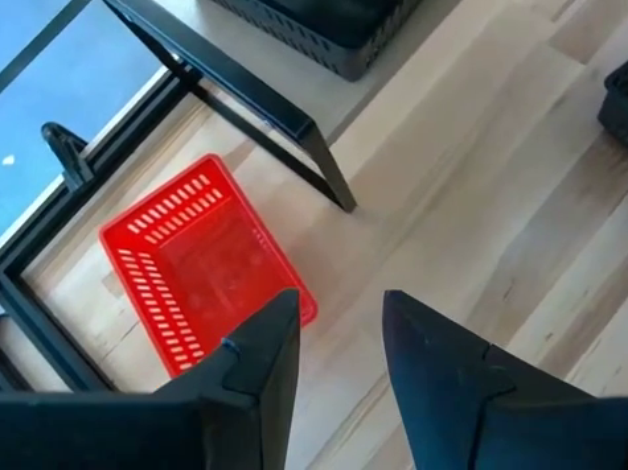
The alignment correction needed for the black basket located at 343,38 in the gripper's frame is 4 millimetres to the right and 74 millimetres up.
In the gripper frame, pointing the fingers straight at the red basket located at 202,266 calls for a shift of 105 millimetres to the left and 97 millimetres down.
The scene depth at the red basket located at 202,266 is 375 millimetres.
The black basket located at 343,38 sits 137 millimetres from the gripper's fingertips.
